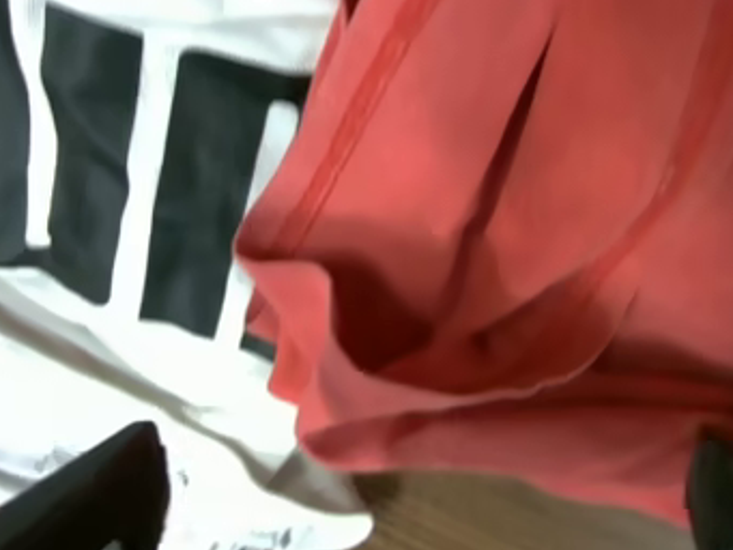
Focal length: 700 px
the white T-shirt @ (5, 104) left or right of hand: Left
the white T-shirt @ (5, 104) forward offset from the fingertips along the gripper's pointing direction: 8.6 centimetres
